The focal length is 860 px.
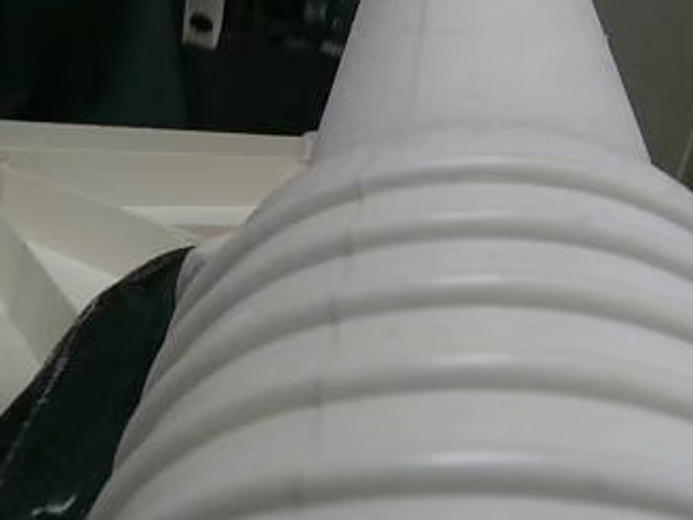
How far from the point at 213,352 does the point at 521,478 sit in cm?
2.4

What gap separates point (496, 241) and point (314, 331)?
0.54 inches

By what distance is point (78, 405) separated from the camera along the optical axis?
0.069 m

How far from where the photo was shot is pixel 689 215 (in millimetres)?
62

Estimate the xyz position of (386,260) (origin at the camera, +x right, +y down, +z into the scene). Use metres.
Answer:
(0.003, 0.000, 0.059)

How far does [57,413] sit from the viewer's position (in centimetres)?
6.9

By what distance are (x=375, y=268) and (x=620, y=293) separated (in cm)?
1.6

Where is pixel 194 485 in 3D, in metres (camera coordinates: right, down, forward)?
(-0.009, 0.014, 0.054)

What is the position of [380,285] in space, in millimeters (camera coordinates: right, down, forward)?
(2, 2, 57)

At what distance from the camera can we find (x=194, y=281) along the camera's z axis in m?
0.066

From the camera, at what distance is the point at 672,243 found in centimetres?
6.0

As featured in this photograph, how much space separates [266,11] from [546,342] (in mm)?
145

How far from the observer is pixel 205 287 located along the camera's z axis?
0.065 metres

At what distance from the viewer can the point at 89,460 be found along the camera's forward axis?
6.6cm

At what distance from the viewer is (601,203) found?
0.060 m

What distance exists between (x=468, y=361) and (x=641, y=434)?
11 millimetres

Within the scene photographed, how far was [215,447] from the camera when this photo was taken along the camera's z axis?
0.184ft
